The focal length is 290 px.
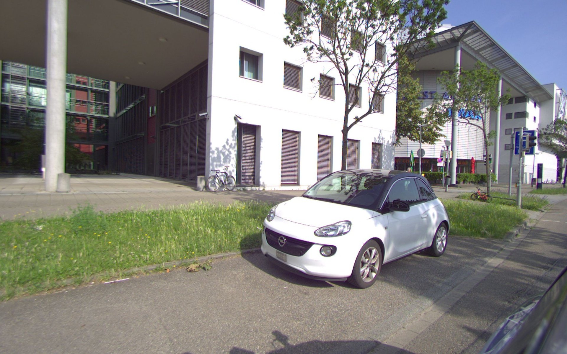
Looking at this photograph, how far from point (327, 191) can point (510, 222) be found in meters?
5.98

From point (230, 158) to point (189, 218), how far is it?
777 centimetres

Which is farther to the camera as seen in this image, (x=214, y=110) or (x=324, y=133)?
(x=324, y=133)

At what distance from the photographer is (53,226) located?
5033mm

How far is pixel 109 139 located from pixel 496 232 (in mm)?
43810

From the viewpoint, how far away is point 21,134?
22.3m

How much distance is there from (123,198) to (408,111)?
25048 millimetres

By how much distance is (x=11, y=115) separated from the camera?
34202 mm

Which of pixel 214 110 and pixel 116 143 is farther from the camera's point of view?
pixel 116 143

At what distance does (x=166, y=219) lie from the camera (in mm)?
5709

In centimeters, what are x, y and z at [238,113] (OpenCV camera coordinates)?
(-193, -269, 1366)

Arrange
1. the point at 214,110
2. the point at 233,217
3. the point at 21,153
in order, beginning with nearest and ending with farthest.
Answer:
the point at 233,217 → the point at 214,110 → the point at 21,153

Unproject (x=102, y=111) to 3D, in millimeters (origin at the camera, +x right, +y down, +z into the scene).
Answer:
(-24163, -8147, 39896)

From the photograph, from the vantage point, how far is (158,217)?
18.8ft

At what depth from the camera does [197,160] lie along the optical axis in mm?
17848

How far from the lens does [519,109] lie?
55486 mm

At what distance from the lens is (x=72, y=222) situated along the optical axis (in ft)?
15.6

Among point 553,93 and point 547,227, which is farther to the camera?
point 553,93

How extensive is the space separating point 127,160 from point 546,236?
3596 cm

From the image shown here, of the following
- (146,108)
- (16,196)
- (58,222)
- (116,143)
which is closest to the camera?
(58,222)

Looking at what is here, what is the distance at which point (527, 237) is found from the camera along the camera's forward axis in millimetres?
7078

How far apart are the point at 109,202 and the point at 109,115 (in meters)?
37.4

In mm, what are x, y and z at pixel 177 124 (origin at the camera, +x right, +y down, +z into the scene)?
(-7153, -3333, 20521)
